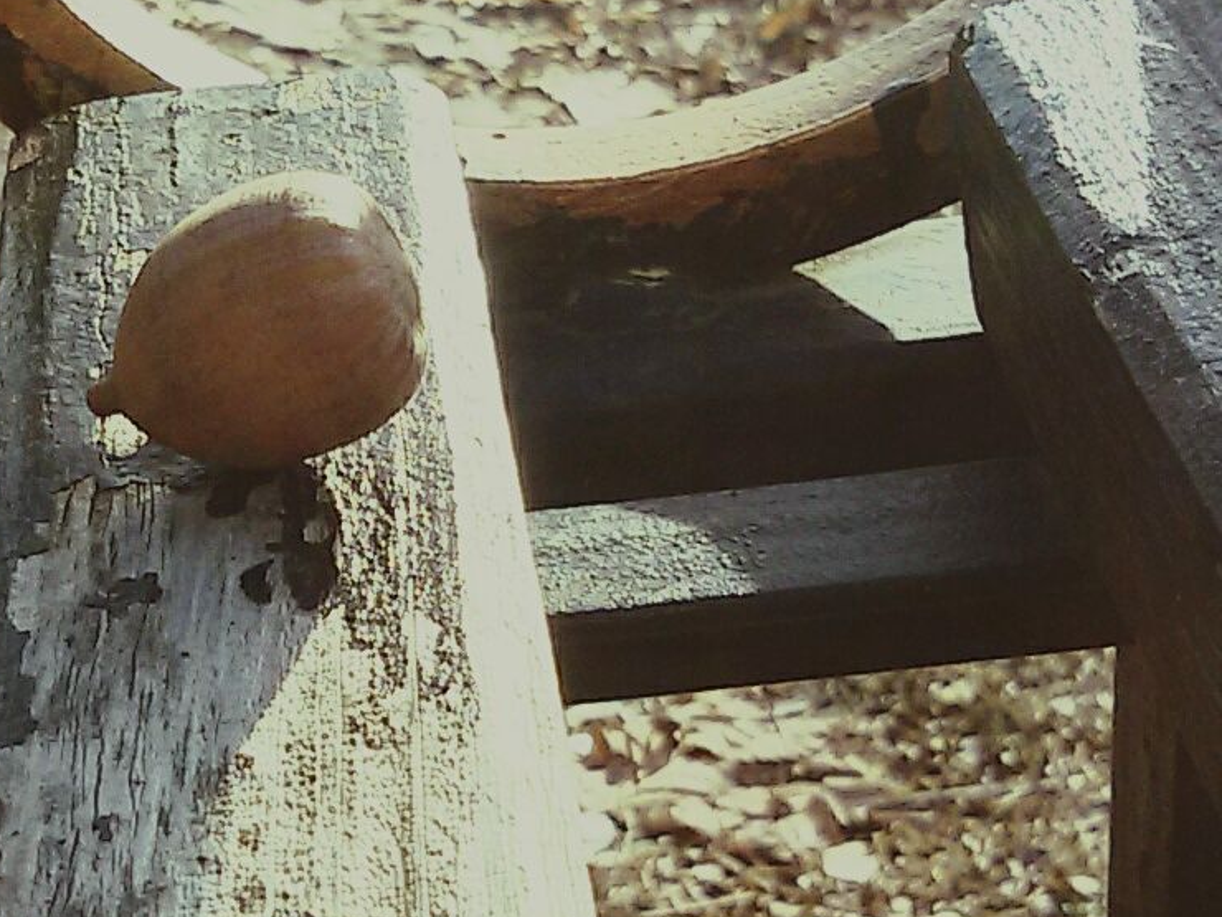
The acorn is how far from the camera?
approximately 259 mm
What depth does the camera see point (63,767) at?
approximately 244 mm
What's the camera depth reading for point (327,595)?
approximately 257 mm
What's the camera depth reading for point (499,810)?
approximately 237 mm
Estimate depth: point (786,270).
approximately 345 mm
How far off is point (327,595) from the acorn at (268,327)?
approximately 19 mm
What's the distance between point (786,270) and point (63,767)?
approximately 126 mm
